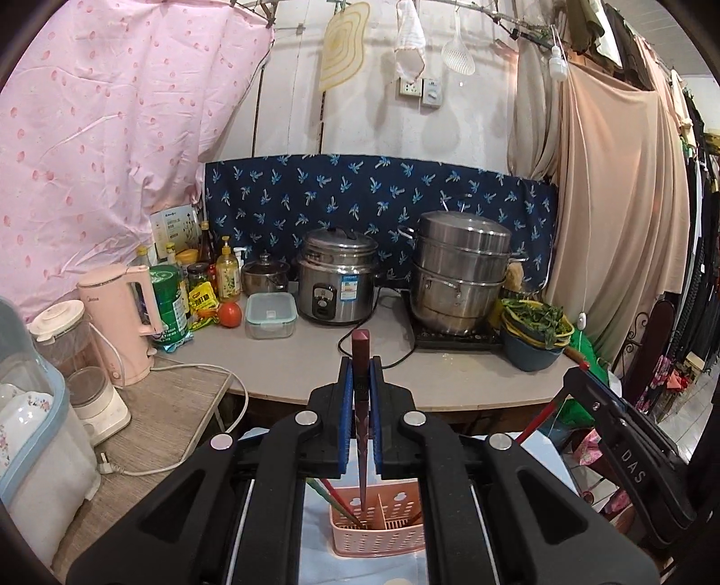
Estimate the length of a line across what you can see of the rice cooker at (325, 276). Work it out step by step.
Physical span ≈ 22.4 cm
Edges: (299, 275), (374, 278)
Span in the image = √((374 − 299)² + (278 − 275)²) = 75 px
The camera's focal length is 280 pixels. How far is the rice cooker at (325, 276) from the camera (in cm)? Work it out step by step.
Distance from the camera = focal length × physical span ÷ span in the image = 280 × 22.4 ÷ 75 = 83.6 cm
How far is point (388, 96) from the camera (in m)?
0.906
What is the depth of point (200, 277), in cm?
78.8
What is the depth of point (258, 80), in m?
0.858
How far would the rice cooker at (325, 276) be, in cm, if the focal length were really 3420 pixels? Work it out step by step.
Distance from the camera = focal length × physical span ÷ span in the image = 3420 × 22.4 ÷ 75 = 1021.4 cm
